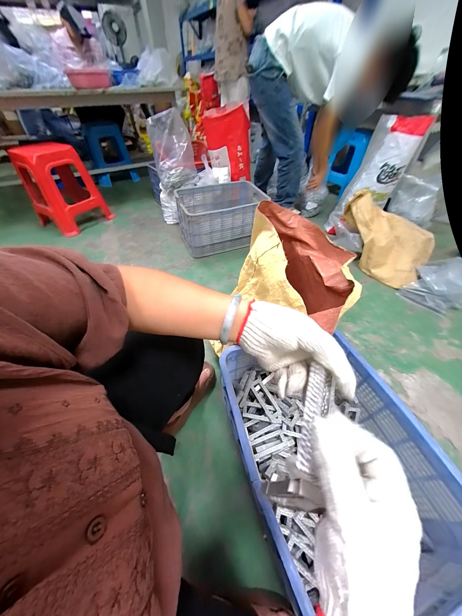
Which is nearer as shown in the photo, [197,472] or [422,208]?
[197,472]

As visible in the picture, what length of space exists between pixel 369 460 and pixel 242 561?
1.902 feet

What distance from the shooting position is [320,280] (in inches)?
25.23

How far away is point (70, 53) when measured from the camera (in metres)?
1.50

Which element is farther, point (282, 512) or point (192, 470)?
point (192, 470)

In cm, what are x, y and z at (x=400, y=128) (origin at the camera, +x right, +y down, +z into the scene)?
(88.4, -93.5, 111.8)

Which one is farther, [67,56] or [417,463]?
[67,56]

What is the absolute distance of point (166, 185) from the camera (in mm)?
1457

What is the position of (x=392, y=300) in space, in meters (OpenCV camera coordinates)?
(0.806, -0.039, 1.067)

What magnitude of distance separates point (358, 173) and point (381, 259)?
600 millimetres

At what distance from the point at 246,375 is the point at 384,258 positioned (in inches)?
41.38

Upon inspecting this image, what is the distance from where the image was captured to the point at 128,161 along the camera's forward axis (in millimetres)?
2097

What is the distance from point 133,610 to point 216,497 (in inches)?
21.40

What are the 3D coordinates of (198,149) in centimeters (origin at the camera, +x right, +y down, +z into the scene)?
(-27.4, -132.3, 178.5)

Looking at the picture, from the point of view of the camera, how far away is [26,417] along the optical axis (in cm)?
14.9

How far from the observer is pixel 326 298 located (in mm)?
670

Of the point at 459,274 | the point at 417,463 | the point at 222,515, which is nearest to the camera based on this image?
the point at 417,463

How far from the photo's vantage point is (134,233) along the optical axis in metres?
1.64

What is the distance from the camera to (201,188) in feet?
4.45

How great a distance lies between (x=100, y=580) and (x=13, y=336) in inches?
6.73

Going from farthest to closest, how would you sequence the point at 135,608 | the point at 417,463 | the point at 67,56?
the point at 67,56
the point at 417,463
the point at 135,608

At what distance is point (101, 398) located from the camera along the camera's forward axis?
21.5 cm

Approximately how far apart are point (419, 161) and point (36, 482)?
237.5 centimetres
